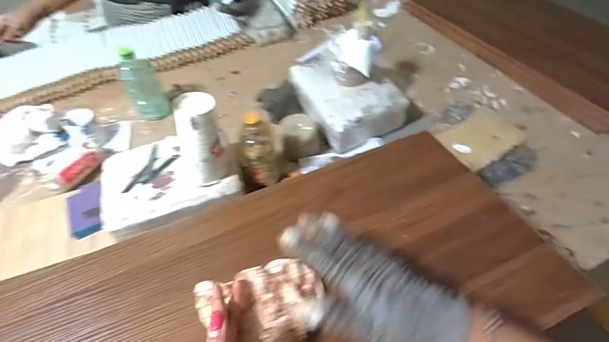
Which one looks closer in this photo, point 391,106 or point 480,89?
point 391,106

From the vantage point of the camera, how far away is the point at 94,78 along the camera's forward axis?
1.046 metres

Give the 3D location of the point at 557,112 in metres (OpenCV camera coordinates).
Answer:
(0.645, -0.149, 0.887)

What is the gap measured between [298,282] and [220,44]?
92.0cm

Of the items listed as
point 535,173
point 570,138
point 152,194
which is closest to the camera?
point 152,194

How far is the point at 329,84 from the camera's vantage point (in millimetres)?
870

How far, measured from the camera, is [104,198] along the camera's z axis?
684 millimetres

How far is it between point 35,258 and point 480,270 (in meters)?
0.795

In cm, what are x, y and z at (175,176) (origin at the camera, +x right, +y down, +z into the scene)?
(-26.4, 1.1, 71.2)

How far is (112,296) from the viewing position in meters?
0.469

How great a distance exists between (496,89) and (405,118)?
14.71 inches

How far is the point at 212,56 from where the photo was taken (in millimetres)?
1113

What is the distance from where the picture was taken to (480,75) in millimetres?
1070

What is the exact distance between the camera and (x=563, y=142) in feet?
2.875

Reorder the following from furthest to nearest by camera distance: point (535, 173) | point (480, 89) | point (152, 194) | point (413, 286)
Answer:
point (480, 89)
point (535, 173)
point (152, 194)
point (413, 286)

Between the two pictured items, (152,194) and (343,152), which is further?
(343,152)

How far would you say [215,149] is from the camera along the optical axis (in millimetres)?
648

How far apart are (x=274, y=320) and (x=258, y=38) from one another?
986 millimetres

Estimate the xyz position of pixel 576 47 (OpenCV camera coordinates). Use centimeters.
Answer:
(76.6, -34.7, 97.7)

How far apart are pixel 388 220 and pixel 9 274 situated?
728mm

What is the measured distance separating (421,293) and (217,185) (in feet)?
1.617

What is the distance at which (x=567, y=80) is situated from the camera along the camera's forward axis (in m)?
1.064

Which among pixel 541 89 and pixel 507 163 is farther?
pixel 541 89
